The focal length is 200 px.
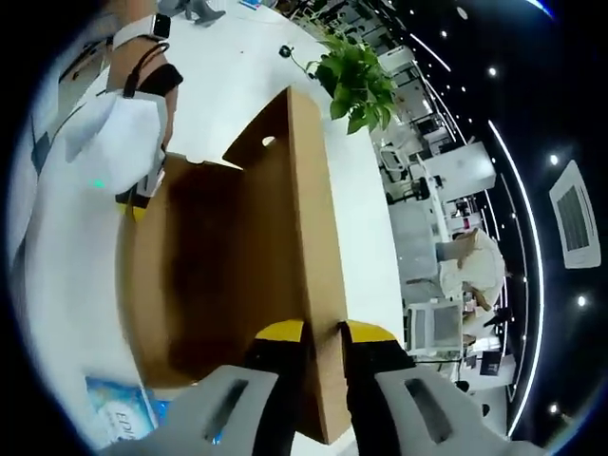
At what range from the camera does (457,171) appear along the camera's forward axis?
465.5 centimetres

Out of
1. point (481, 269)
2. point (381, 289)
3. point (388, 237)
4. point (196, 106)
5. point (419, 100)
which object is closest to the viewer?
point (196, 106)

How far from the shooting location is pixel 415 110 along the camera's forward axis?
5.04 metres

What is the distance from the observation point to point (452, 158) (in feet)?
15.47

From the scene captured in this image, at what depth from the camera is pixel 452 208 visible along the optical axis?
4.96 metres

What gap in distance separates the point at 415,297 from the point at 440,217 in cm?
189.6

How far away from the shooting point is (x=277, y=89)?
0.54 metres

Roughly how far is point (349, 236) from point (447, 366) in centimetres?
319.2

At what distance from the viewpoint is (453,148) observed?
4679mm

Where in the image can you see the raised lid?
[304, 246]

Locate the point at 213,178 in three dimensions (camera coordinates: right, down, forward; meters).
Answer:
(-0.157, -0.080, 0.265)

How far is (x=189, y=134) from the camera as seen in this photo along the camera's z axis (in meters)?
0.30

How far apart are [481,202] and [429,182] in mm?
3144

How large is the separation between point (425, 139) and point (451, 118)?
1238mm

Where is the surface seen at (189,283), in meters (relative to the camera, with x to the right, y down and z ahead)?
(-0.192, 0.079, 0.250)

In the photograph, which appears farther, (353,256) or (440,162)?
(440,162)

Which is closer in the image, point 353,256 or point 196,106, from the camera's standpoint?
point 196,106

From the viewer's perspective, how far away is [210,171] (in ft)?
0.83
